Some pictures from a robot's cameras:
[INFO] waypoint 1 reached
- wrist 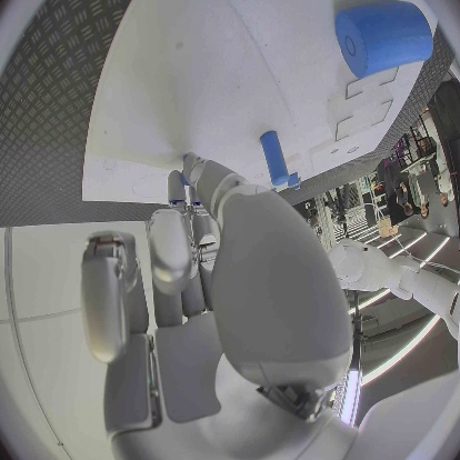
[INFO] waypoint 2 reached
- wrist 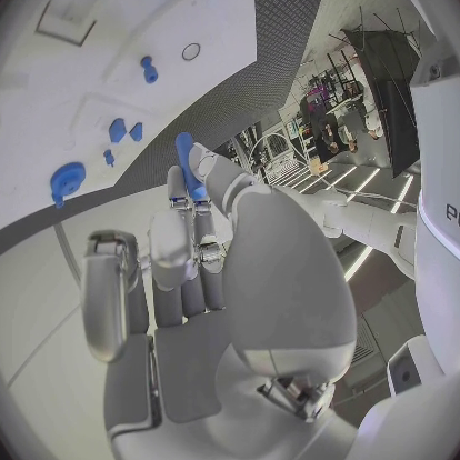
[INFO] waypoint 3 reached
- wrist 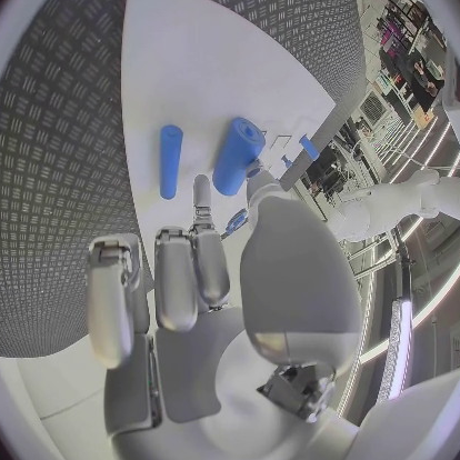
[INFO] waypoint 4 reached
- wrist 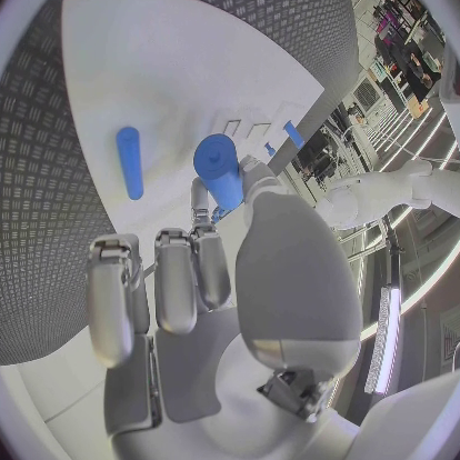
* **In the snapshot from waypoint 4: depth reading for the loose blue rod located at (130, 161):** 8 centimeters
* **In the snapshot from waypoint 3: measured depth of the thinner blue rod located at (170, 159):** 9 centimeters
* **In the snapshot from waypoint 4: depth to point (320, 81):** 19 centimeters
